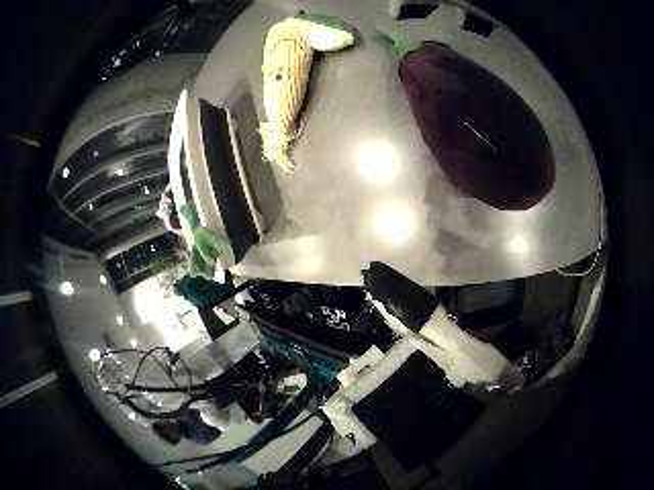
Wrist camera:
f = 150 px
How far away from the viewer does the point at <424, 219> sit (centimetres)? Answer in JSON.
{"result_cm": 13.7}
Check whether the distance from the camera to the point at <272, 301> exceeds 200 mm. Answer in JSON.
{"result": true}
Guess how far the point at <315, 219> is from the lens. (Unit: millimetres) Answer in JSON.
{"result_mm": 218}
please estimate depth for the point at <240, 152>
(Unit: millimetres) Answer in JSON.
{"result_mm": 272}
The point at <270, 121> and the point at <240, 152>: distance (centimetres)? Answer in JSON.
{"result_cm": 16.6}
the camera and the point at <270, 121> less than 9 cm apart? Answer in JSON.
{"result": false}
